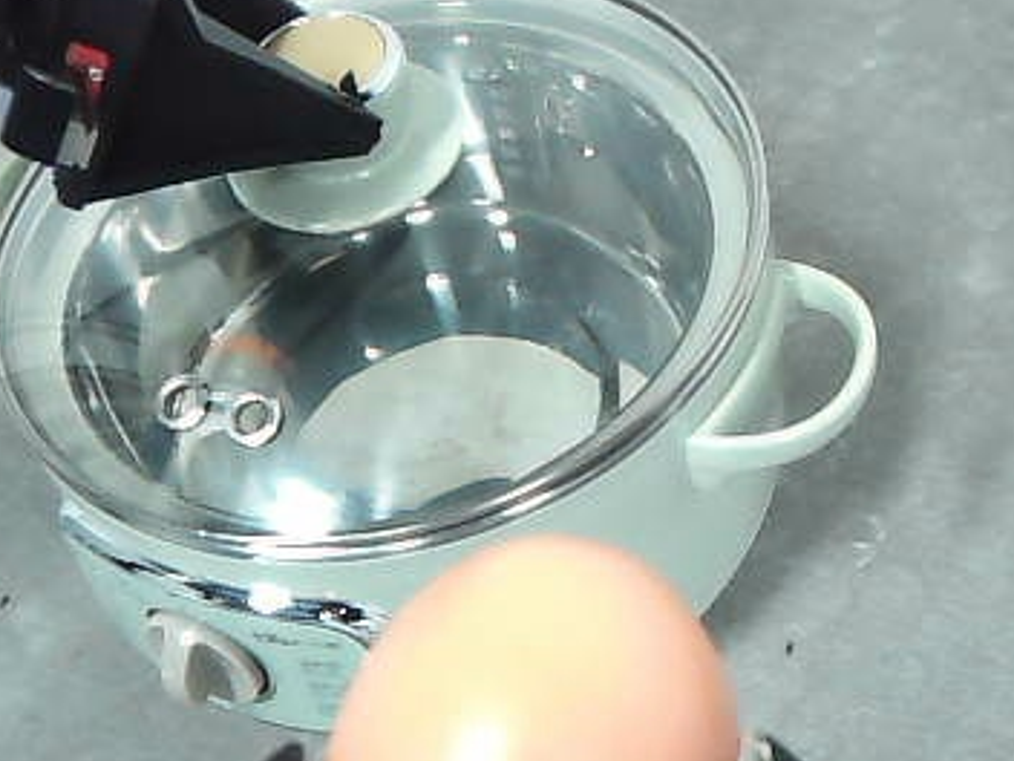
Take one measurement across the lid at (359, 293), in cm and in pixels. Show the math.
Actual size ≈ 23.2 cm
Edge pixels: (74, 489), (706, 56)
Size in pixels = √((706 − 74)² + (489 − 56)²) = 766 px
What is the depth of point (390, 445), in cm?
50.4
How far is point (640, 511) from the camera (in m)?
0.36
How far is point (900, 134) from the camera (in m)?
0.58
